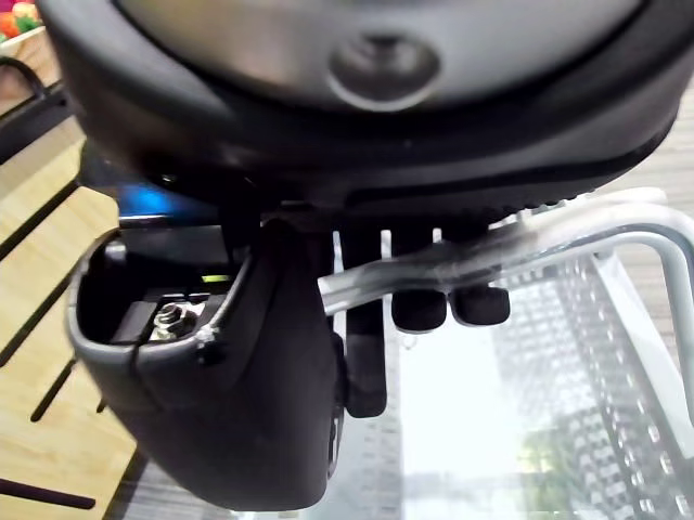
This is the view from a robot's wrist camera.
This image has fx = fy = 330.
| distance camera to point 542,170 | 2.1in |
| point 364,490 depth estimate | 11.5in |
| point 631,82 depth (from camera) | 1.7in |
| sensor-to-point 586,109 distance | 1.8in |
| point 592,224 to point 667,115 depth separation | 1.8in |
| viewer distance to point 39,432 | 19.2in |
| point 364,490 ↔ point 542,170 distance | 12.7in |
